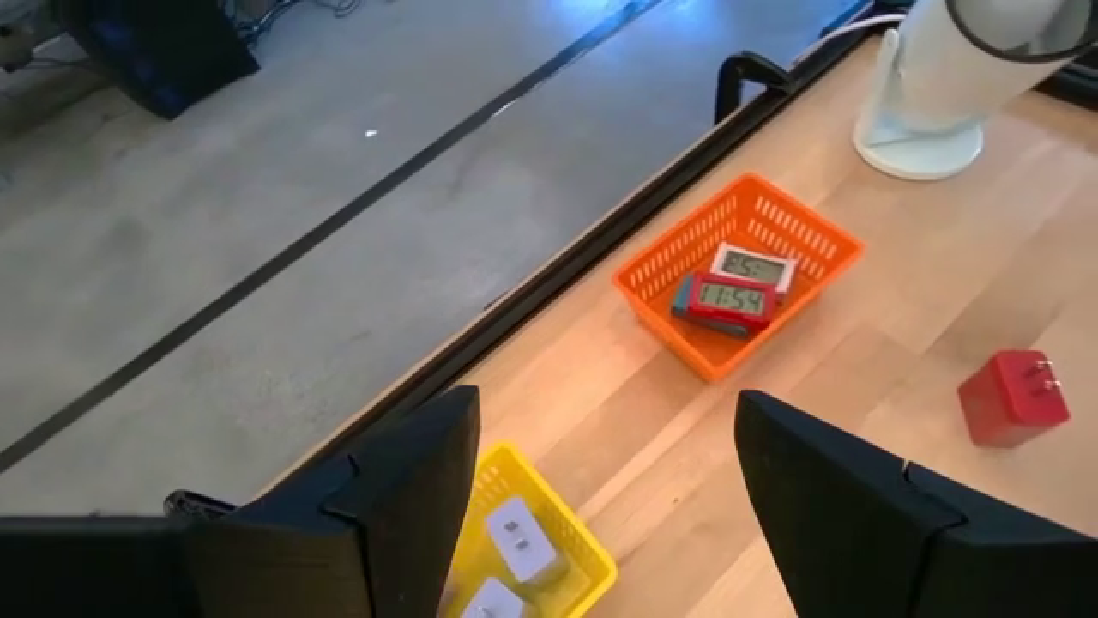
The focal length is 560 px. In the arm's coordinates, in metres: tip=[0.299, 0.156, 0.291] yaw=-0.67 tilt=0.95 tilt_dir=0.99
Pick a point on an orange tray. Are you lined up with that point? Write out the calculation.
Orange tray: at (752, 217)
Going straight down, the gripper lands at: (632, 605)
Error right in the picture ≈ 0.125 m
Error up in the picture ≈ 0.288 m
Picture right, in the arm's axes = (cos(yaw), sin(yaw)) = (cos(-0.67), sin(-0.67)) = (0.784, -0.621)
Picture up, in the arm's axes = (-sin(yaw), cos(yaw)) = (0.621, 0.784)
Move = error right × picture right + error up × picture up = 0.125 × (0.784, -0.621) + 0.288 × (0.621, 0.784) = (0.277, 0.148) m
Goal = tip + move = (0.299, 0.156) + (0.277, 0.148) = (0.576, 0.304) m
Distance to move = √(0.277² + 0.148²) = 0.314 m
Lined up (within 0.02 m)? 0.314 ≥ 0.02, so no
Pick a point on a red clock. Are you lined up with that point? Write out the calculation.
Red clock: at (729, 299)
Going straight down, the gripper lands at: (632, 605)
Error right in the picture ≈ 0.091 m
Error up in the picture ≈ 0.202 m
Picture right, in the arm's axes = (cos(yaw), sin(yaw)) = (cos(-0.67), sin(-0.67)) = (0.784, -0.621)
Picture up, in the arm's axes = (-sin(yaw), cos(yaw)) = (0.621, 0.784)
Move = error right × picture right + error up × picture up = 0.091 × (0.784, -0.621) + 0.202 × (0.621, 0.784) = (0.197, 0.102) m
Goal = tip + move = (0.299, 0.156) + (0.197, 0.102) = (0.496, 0.258) m
Distance to move = √(0.197² + 0.102²) = 0.222 m
Lined up (within 0.02 m)? 0.222 ≥ 0.02, so no
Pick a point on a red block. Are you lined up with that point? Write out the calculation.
Red block: at (1013, 397)
Going straight down, the gripper lands at: (632, 605)
Error right in the picture ≈ 0.239 m
Error up in the picture ≈ 0.100 m
Picture right, in the arm's axes = (cos(yaw), sin(yaw)) = (cos(-0.67), sin(-0.67)) = (0.784, -0.621)
Picture up, in the arm's axes = (-sin(yaw), cos(yaw)) = (0.621, 0.784)
Move = error right × picture right + error up × picture up = 0.239 × (0.784, -0.621) + 0.100 × (0.621, 0.784) = (0.249, -0.070) m
Goal = tip + move = (0.299, 0.156) + (0.249, -0.070) = (0.548, 0.086) m
Distance to move = √(0.249² + (-0.070)²) = 0.259 m
Lined up (within 0.02 m)? 0.259 ≥ 0.02, so no
